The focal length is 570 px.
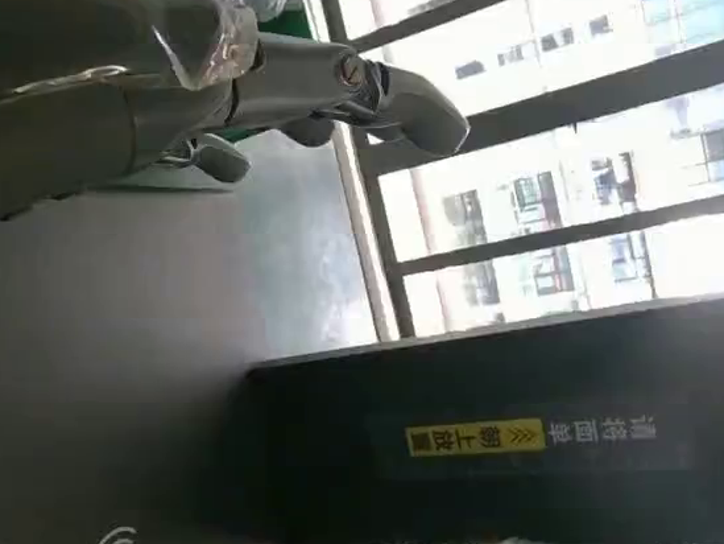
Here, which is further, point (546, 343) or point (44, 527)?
point (546, 343)

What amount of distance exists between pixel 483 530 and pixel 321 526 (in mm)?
117

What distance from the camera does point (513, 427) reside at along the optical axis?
35.0 centimetres

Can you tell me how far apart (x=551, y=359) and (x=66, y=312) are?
26.8 cm

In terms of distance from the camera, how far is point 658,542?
0.324 metres

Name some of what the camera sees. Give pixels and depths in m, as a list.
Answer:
- yellow label [478,439]: 0.359 m

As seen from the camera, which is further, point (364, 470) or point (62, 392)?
point (364, 470)

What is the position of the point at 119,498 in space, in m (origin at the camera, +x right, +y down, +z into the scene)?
(-0.122, 0.114, 0.273)

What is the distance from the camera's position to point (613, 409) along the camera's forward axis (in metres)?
0.329

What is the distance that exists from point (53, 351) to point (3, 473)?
0.058m

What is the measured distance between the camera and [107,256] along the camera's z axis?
304 millimetres

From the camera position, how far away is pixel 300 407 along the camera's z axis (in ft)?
1.339

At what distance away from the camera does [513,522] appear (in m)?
0.354

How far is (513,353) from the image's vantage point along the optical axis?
0.348 m

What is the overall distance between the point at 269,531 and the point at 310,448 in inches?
2.71

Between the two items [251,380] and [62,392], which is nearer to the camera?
[62,392]

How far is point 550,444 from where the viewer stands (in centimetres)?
34.2

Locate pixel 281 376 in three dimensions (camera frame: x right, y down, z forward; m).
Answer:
(-0.060, 0.078, 0.415)
